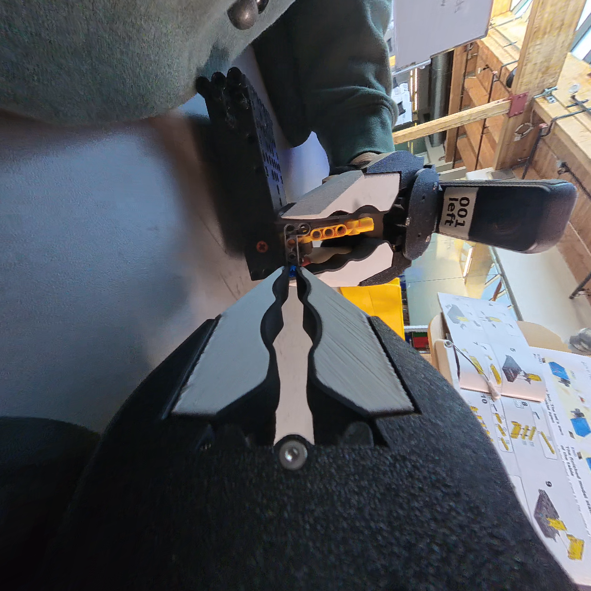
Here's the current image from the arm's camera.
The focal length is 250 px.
**Question:** Say which is nearer to the lens: the spot at pixel (445, 286) or the spot at pixel (558, 201).
**Answer:** the spot at pixel (558, 201)

**Question:** Is the spot at pixel (531, 96) at a shallower depth than the spot at pixel (269, 254)?
**Answer:** nope

**Question:** Using depth, how far is the spot at pixel (574, 301) from the spot at pixel (515, 394) in cm?
**Answer:** 449.1 cm

**Question:** camera to the spot at pixel (574, 301) distance pls
Answer in cm.
**Answer:** 330.4 cm

**Question:** Estimate the camera's range to the spot at pixel (332, 376). Answer in cm.
**Answer:** 7.3 cm

